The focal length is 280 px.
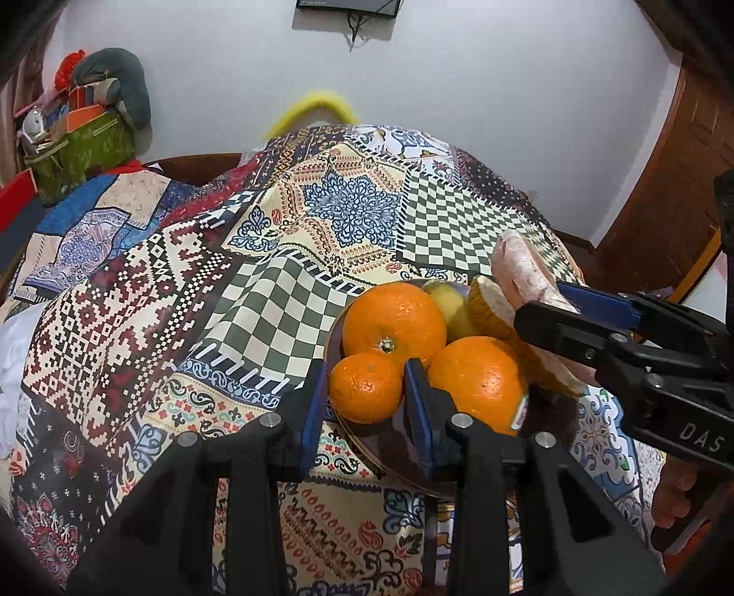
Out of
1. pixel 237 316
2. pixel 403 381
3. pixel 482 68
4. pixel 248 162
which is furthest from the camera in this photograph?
pixel 482 68

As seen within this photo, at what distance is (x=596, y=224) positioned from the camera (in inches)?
63.82

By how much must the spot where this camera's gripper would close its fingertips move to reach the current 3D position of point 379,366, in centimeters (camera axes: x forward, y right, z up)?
(-1.3, 0.5, 0.5)

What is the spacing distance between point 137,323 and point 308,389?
146 mm

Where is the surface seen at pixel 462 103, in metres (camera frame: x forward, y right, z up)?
(1.046, 0.443, 0.903)

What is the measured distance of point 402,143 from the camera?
417 mm

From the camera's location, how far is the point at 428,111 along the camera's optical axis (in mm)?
1082

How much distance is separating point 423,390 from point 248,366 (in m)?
0.109

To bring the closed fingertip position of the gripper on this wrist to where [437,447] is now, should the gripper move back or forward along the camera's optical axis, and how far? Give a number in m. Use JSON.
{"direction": "back", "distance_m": 0.060}

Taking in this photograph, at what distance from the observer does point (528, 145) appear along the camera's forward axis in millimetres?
1194

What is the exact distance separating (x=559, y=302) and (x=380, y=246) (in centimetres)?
20.4

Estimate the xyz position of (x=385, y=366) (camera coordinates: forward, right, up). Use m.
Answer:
(0.118, 0.008, -0.030)

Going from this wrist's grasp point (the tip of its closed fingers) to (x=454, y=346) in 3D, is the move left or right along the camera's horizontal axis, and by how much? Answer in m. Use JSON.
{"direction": "right", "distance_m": 0.044}

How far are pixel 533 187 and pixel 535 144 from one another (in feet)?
0.979

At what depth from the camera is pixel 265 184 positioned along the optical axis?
362mm

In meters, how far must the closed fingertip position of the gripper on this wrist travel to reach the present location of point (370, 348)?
0.023

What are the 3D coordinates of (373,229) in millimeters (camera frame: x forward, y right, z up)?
(300, 6, 72)

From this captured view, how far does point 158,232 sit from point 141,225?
473 mm

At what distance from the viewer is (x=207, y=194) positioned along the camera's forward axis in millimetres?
366

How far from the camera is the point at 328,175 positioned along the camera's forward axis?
32.8 cm

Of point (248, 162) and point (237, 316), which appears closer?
point (237, 316)

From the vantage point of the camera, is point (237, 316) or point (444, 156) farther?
point (444, 156)

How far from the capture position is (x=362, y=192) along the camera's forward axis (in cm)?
34.0

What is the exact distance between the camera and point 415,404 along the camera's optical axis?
0.297 feet

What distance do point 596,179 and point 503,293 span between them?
2.043m

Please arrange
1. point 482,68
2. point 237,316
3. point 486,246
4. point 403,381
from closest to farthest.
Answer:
1. point 403,381
2. point 237,316
3. point 486,246
4. point 482,68

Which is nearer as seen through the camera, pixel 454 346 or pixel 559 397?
pixel 454 346
